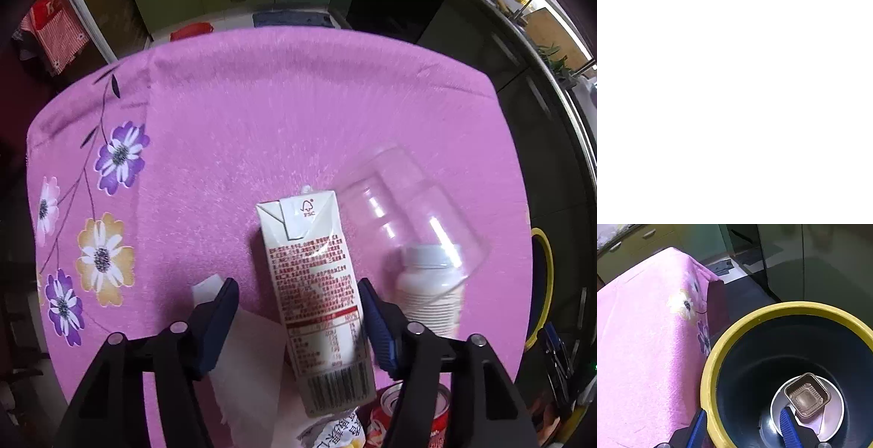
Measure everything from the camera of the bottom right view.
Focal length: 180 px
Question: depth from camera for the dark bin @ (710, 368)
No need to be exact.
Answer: Around 202 mm.

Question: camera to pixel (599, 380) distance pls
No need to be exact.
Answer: I'd say 187 mm.

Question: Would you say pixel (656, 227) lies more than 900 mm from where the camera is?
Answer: yes

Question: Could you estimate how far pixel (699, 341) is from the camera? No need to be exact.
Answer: It's 222 mm away.

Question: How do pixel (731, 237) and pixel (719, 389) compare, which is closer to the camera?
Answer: Pixel (719, 389) is closest.

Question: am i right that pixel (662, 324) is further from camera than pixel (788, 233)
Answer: no

